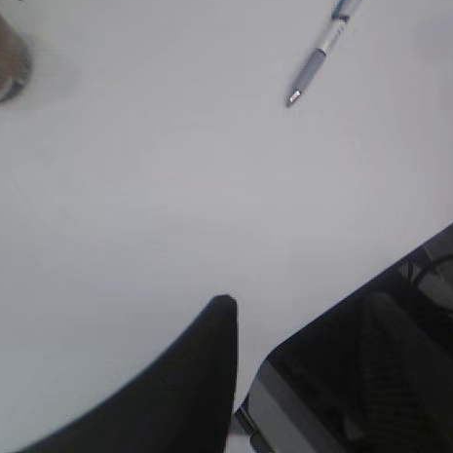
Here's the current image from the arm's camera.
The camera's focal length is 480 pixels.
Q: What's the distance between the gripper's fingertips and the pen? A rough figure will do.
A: 0.35 m
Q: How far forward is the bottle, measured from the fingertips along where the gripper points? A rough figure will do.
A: 0.24 m
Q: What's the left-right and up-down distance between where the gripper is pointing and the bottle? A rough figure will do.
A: 0.20 m to the left, then 0.04 m up
